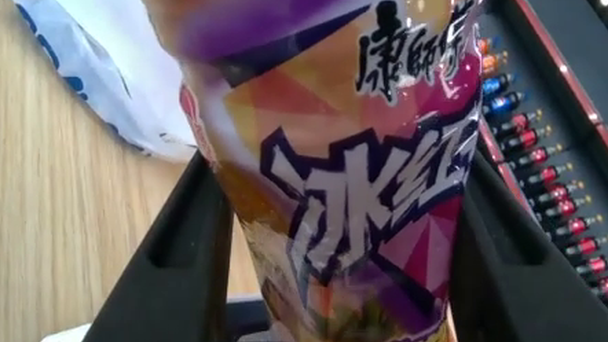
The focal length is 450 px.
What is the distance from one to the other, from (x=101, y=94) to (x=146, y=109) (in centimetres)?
2.2

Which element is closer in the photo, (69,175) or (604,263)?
(69,175)

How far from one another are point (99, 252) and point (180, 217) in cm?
13.0

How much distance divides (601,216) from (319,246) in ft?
6.97

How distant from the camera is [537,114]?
1972mm

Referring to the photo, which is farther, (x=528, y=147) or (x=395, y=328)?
(x=528, y=147)

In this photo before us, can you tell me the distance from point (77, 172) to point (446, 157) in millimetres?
184

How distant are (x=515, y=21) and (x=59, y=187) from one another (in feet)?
7.74

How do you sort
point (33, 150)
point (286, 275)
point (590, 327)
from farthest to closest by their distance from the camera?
point (33, 150), point (286, 275), point (590, 327)

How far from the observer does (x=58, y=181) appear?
0.20 metres

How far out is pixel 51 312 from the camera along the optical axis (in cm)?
16.9

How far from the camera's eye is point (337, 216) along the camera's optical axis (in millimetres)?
77

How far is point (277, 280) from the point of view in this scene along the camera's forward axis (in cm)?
9.4

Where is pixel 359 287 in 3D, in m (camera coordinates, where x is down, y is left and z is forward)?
(0.023, -0.011, 0.088)

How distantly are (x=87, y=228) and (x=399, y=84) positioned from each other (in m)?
0.18

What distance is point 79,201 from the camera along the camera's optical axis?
7.93 inches

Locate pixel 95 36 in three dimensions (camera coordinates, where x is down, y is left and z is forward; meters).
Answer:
(-0.063, 0.098, 0.209)

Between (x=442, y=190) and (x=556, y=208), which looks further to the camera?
(x=556, y=208)

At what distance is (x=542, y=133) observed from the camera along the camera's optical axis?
1914 mm

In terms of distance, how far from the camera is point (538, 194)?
6.057ft

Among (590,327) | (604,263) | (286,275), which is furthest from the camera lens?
(604,263)

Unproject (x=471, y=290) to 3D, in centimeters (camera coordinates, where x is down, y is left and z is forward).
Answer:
(2.3, -3.2, 8.7)

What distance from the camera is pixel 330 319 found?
0.307 ft
